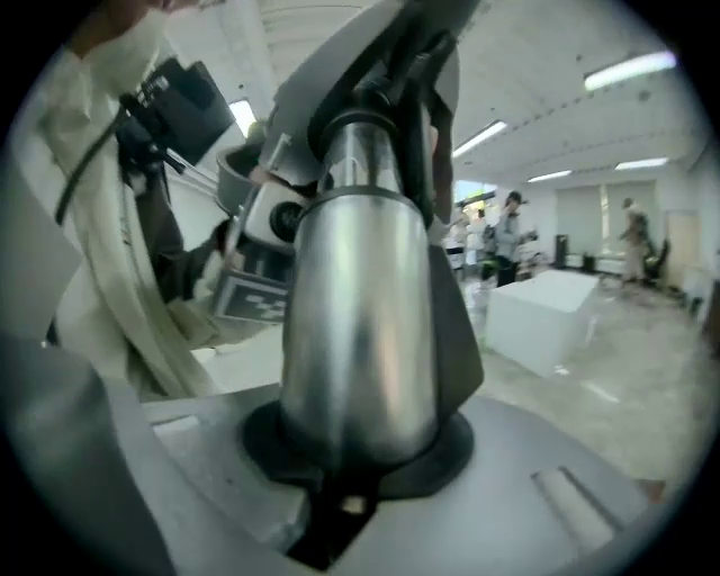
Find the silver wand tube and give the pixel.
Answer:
(360,304)

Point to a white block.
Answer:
(550, 316)

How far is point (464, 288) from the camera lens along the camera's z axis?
3271 mm
